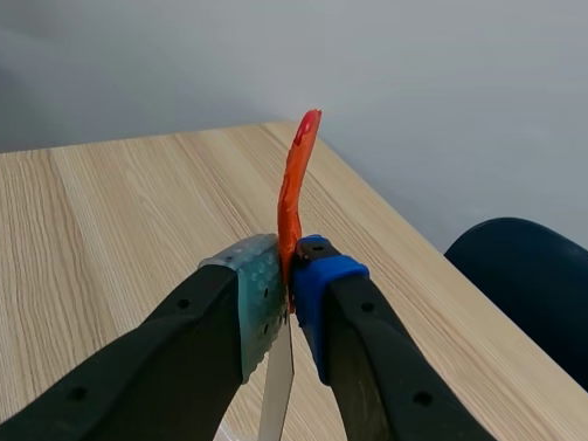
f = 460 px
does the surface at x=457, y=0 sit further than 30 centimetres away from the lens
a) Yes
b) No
a)

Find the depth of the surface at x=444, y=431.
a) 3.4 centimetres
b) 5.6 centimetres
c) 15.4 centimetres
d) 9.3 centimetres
b)

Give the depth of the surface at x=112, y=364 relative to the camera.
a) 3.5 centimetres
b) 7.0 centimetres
b)

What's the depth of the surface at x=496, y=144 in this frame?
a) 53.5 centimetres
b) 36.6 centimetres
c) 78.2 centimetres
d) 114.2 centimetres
c)

